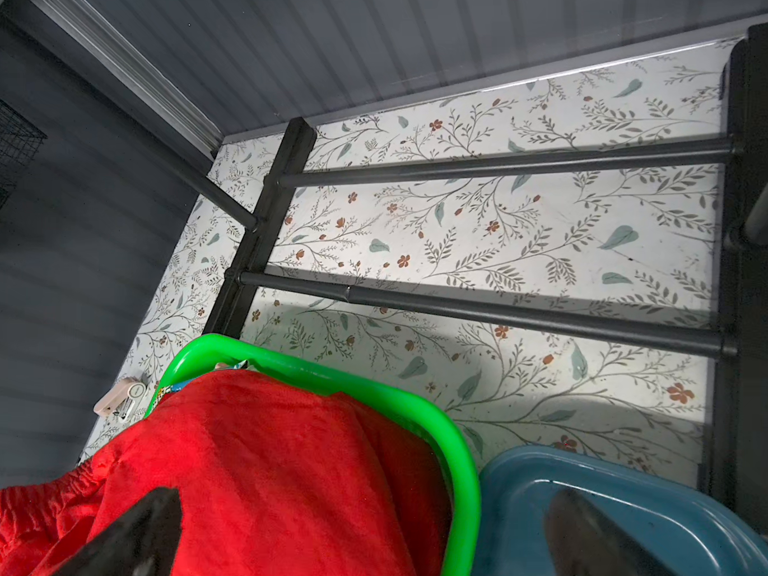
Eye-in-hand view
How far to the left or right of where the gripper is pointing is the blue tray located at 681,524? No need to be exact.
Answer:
About 21 cm right.
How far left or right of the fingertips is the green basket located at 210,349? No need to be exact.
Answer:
That's 18 cm left.
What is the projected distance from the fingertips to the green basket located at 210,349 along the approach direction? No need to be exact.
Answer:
Close to 29 cm.
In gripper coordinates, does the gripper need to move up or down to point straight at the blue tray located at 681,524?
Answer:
Shift down.
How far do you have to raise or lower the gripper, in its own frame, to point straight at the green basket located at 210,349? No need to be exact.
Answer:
It's 15 cm down.
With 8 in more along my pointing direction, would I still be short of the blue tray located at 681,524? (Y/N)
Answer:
N
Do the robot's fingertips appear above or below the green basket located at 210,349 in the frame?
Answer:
In the frame, the robot's fingertips are below the green basket located at 210,349.
